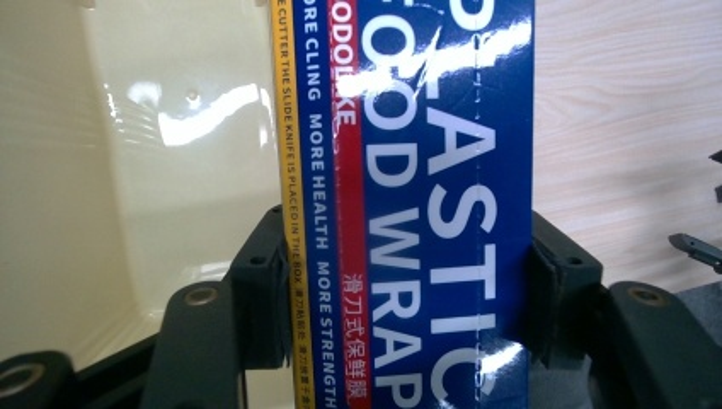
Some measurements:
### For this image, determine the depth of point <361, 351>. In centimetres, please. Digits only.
8.0

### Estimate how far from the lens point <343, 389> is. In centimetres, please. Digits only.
8.1

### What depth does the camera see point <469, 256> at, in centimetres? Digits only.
7.8

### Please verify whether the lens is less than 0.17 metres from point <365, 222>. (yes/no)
yes

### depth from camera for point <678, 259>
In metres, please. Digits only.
0.462

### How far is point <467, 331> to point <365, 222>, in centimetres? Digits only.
3.3

